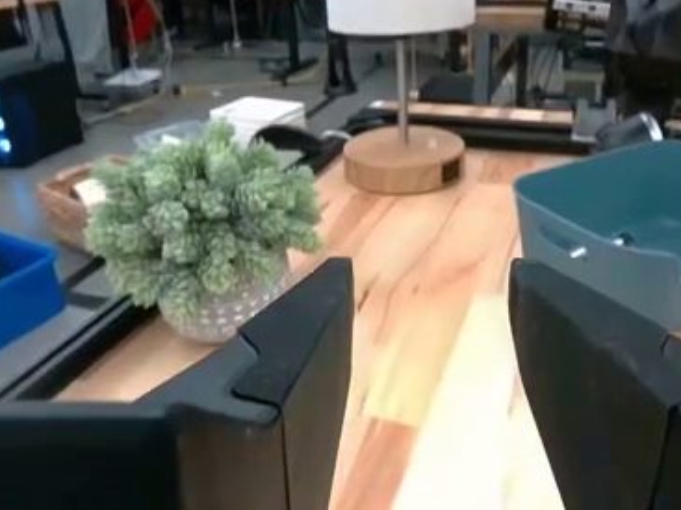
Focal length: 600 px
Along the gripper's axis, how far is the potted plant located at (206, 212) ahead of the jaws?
0.236 meters
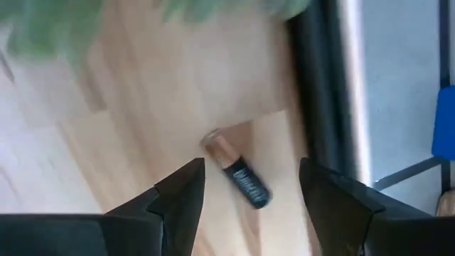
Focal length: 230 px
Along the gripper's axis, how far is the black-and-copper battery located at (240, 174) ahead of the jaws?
0.027 meters
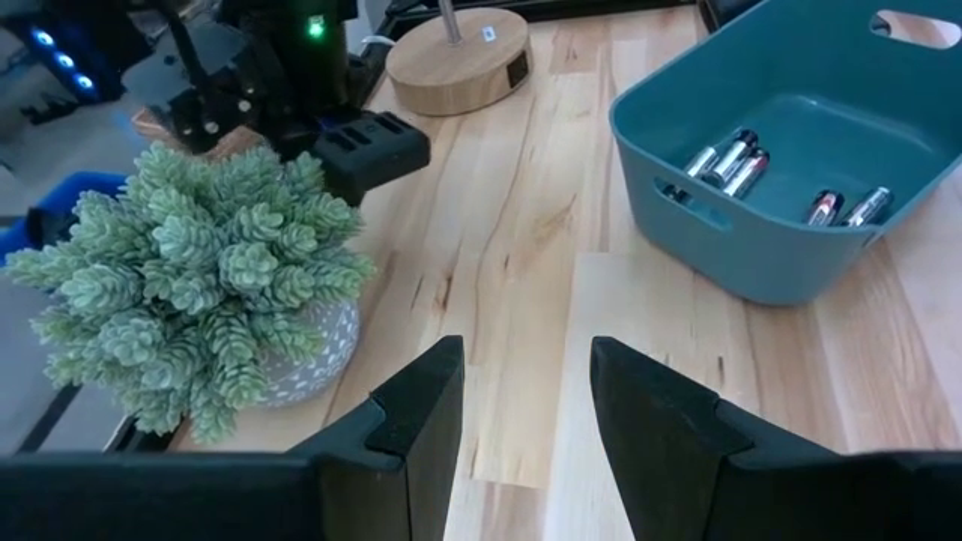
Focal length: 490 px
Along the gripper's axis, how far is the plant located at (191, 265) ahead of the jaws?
0.086 meters
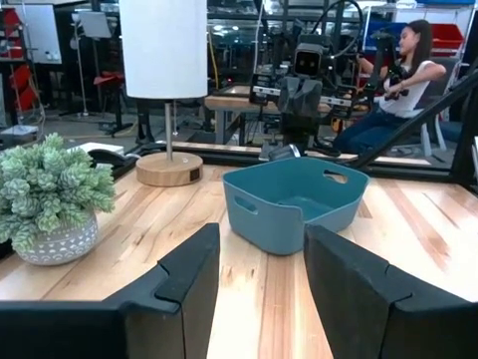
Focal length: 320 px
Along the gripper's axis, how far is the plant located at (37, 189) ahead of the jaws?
0.207 meters
